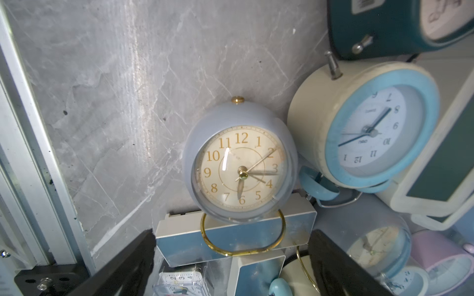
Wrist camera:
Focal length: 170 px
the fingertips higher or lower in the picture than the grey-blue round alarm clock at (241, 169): lower
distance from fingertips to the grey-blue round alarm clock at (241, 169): 1.7 in
